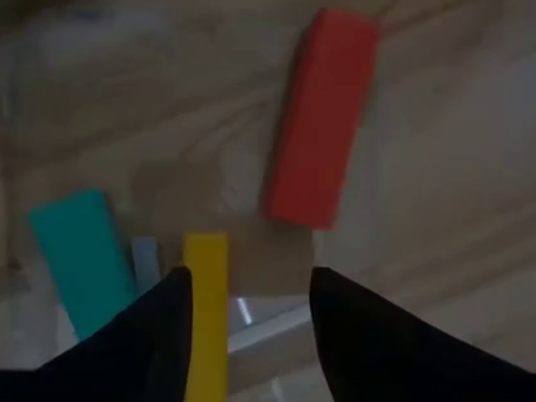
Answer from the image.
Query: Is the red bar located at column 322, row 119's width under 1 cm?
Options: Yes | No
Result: No
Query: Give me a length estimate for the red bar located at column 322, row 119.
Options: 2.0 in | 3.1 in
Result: 3.1 in
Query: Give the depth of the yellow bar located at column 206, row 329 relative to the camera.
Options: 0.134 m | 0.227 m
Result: 0.134 m
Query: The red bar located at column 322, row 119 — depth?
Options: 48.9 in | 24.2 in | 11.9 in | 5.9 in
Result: 5.9 in
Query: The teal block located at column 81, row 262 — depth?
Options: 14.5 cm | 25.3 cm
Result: 14.5 cm
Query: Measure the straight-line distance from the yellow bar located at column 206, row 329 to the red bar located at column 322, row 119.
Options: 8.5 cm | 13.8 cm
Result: 8.5 cm
